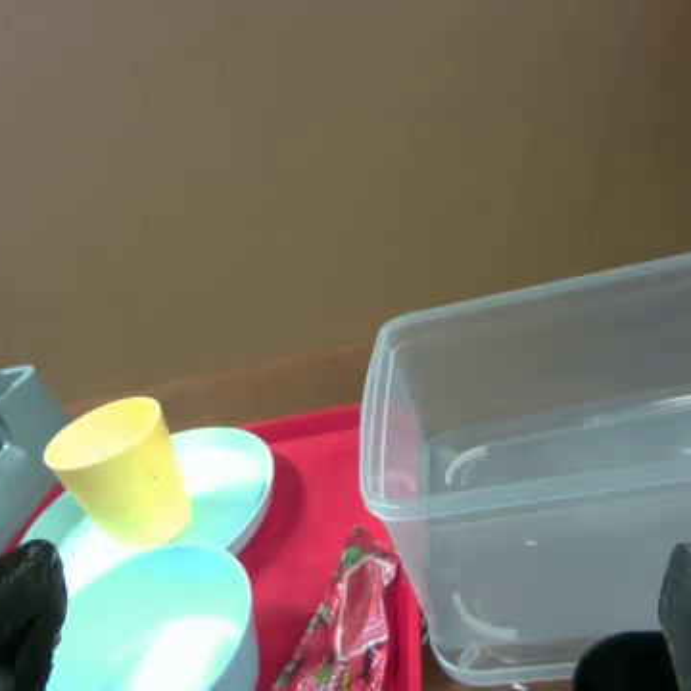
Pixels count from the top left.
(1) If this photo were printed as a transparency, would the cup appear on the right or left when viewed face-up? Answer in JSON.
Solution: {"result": "left"}
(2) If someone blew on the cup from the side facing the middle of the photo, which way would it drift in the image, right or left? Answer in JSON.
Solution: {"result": "left"}
